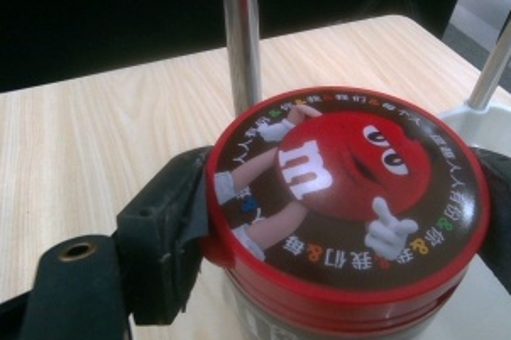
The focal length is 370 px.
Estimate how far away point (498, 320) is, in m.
0.218
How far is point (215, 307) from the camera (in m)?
0.224
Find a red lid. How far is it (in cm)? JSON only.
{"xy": [347, 198], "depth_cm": 7.8}
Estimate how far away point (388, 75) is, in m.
0.401
